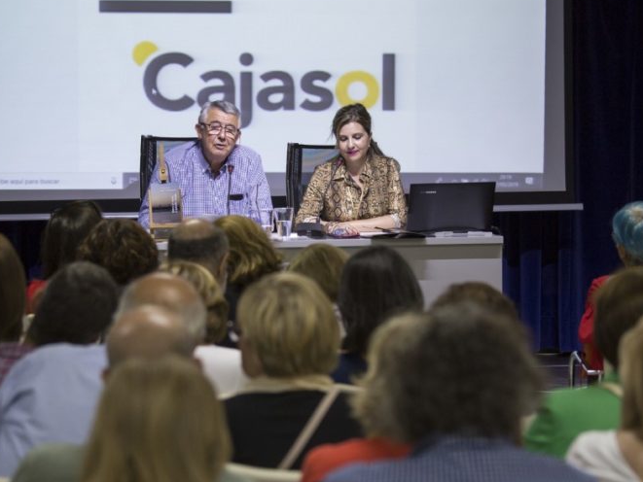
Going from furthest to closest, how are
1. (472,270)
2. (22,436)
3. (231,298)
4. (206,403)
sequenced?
(472,270) > (231,298) > (22,436) > (206,403)

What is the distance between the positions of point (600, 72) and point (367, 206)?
14.7 feet

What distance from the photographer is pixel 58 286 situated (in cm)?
570

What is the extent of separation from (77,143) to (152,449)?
37.3ft

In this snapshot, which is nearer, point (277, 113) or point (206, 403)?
point (206, 403)

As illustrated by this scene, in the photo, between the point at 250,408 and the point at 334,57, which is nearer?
the point at 250,408

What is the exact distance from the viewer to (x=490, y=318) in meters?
3.83

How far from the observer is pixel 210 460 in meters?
3.38

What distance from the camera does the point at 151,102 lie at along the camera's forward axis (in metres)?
14.7

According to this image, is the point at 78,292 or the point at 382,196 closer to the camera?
the point at 78,292

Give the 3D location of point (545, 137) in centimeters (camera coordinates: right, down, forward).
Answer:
(136, -63, 1538)

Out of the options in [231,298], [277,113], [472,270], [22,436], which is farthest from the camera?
[277,113]

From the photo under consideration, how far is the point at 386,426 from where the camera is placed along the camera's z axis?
12.6 feet

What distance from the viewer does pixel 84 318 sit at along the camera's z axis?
18.5 feet

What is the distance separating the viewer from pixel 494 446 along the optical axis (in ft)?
12.1

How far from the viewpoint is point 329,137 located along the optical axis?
48.7 ft

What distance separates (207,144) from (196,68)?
2524 millimetres

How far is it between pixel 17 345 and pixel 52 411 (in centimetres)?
93

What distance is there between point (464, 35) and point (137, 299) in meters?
10.0

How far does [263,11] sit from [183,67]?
583mm

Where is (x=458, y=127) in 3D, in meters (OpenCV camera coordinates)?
(0.83, -0.68, 15.25)

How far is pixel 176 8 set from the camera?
14.7m

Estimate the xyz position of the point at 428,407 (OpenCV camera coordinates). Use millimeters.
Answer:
(157, 245, 3703)
